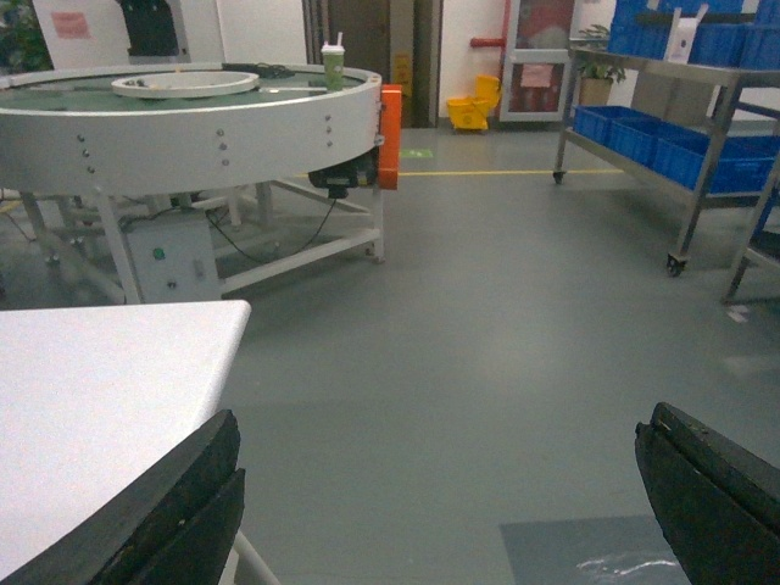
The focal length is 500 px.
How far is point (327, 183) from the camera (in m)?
2.122
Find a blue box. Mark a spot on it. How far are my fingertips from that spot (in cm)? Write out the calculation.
Where the fingertips would meet: at (445, 416), depth ≈ 10.0 cm
Blue box: at (719, 43), depth ≈ 233.3 cm
Ahead = object depth − fingertip depth = 233.3 − 10.0 = 223.3 cm
Right of the fingertips ≈ 149.2 cm
Down from the fingertips ≈ -126.6 cm
Distance = √(ahead² + right² + down²) = √(223.3² + 149.2² + (-126.6)²) = 296.9 cm
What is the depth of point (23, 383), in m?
0.509
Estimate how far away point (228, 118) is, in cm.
147.8
